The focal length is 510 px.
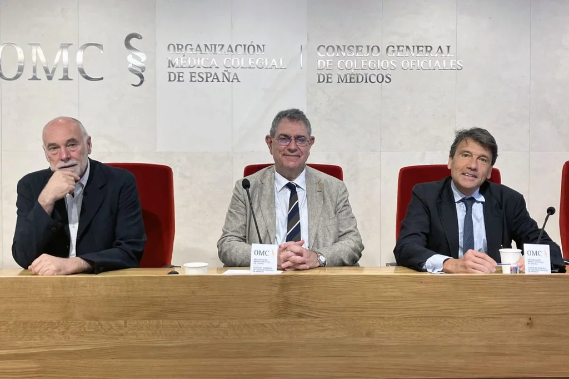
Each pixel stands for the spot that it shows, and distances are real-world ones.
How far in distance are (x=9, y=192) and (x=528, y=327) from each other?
142 inches

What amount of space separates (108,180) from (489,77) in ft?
9.45

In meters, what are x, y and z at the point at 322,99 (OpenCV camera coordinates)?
(0.28, -0.67, 3.82)

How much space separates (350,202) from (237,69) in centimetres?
131

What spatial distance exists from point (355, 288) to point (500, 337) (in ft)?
1.54

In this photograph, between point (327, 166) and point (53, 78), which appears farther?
point (53, 78)

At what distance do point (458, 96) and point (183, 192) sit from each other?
2189 mm

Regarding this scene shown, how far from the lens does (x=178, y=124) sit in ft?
12.5

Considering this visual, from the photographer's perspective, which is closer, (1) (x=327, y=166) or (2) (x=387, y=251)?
(1) (x=327, y=166)

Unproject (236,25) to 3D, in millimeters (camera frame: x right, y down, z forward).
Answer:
(-355, -1208, 3787)

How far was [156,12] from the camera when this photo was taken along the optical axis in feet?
12.3

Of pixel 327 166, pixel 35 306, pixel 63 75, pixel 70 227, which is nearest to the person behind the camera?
pixel 35 306

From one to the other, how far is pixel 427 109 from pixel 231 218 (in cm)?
199

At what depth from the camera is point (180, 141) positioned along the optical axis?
12.5ft

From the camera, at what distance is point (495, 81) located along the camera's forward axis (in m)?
3.84

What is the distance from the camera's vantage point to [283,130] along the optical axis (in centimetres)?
263

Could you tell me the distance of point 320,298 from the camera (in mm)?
1610

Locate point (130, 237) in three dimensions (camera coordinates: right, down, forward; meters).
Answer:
(-0.68, 0.21, 2.29)

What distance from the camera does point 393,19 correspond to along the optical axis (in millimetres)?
3811

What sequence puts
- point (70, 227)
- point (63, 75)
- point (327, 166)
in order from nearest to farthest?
point (70, 227), point (327, 166), point (63, 75)

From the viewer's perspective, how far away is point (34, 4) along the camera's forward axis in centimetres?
372

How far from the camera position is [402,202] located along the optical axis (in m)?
2.92

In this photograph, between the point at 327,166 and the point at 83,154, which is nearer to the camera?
the point at 83,154
